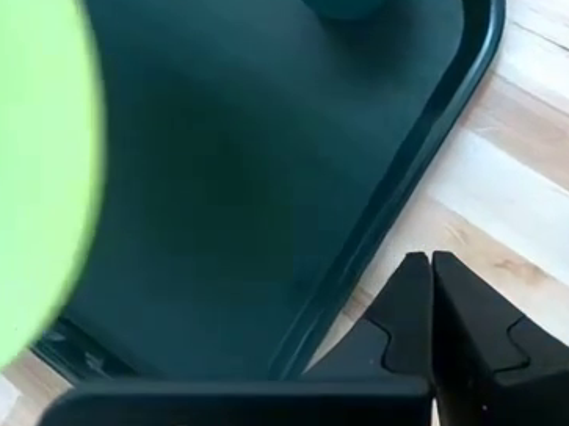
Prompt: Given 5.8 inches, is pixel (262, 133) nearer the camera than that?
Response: No

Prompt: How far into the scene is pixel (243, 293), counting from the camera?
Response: The scene depth at pixel (243, 293) is 12.7 inches.

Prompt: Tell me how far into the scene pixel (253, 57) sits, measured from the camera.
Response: The scene depth at pixel (253, 57) is 12.7 inches.

